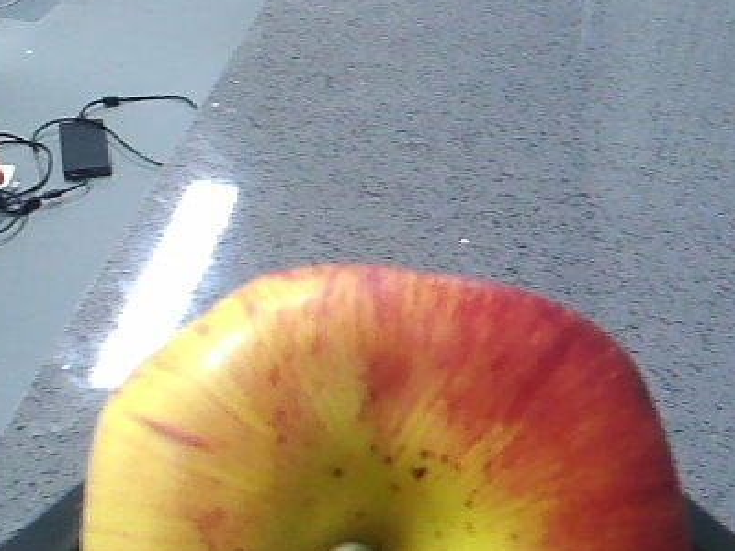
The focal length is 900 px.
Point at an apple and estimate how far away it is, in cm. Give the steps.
Position in the image: (384, 537)
Endpoints: (83, 522), (686, 522)
Span in the image = 686 - 83 = 603 px
Real span ≈ 6.0 cm
Distance = focal length · real span / span in the image = 900 · 6.0 / 603 = 9.0 cm
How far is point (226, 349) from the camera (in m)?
0.092
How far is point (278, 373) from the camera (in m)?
0.091
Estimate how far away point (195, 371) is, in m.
0.091
